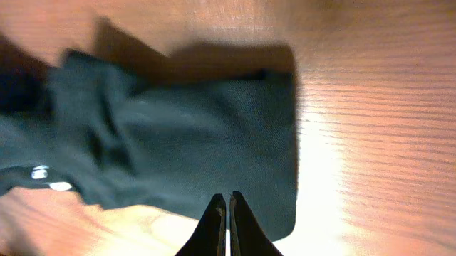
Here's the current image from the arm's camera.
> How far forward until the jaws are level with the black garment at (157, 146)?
roughly 2.7 inches
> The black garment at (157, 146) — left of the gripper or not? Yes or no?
yes
